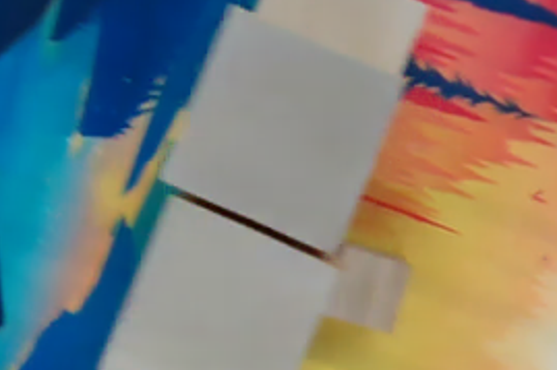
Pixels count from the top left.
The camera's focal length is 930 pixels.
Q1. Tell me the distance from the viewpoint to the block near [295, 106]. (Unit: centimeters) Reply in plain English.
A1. The estimated depth of the block near [295, 106] from the camera is 28.7 cm.

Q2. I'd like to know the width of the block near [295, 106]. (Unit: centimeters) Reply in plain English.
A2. The block near [295, 106] is approximately 5.9 cm in width.

